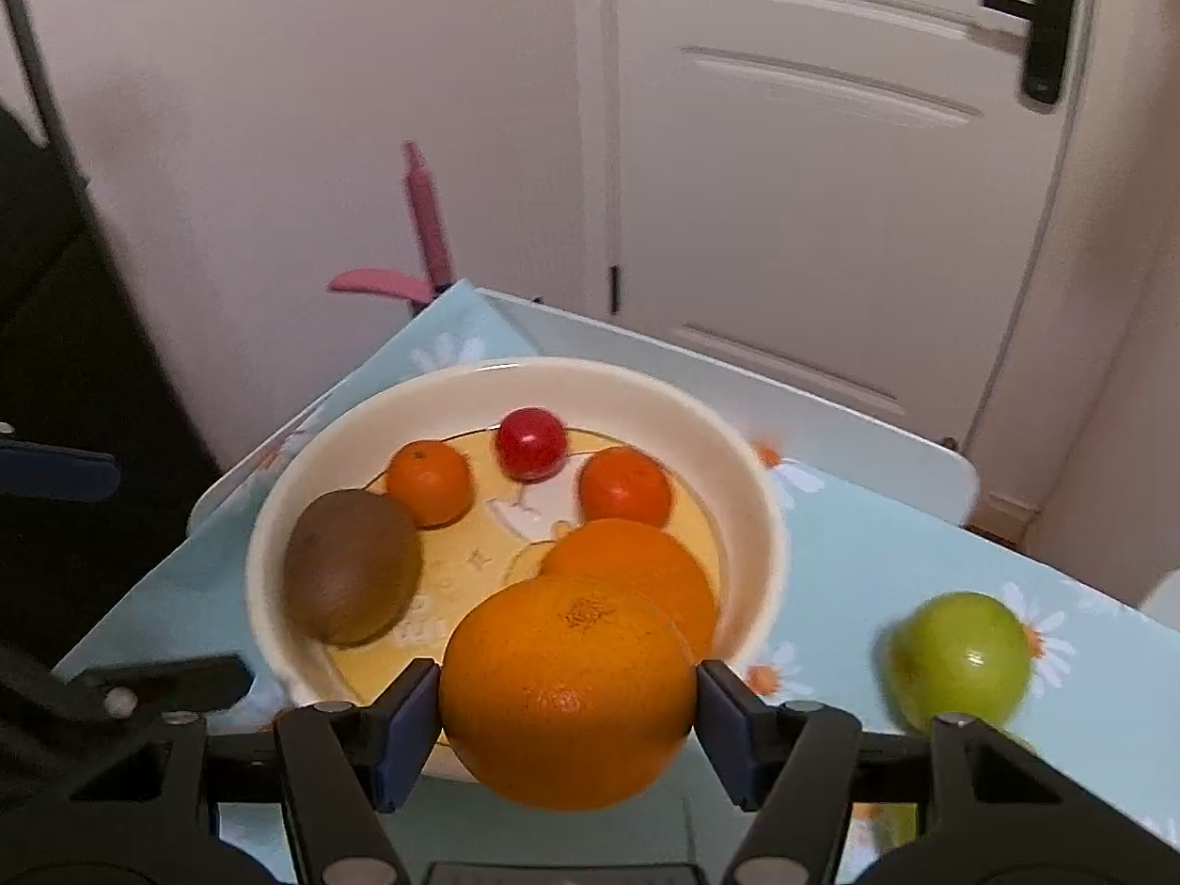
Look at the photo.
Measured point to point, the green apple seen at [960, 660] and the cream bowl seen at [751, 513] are 3.9 in apart.
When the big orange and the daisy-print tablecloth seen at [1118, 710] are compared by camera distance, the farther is the daisy-print tablecloth.
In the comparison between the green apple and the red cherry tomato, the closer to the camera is the green apple.
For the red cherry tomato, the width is 1.2 in.
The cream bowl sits 10.3 in from the camera.
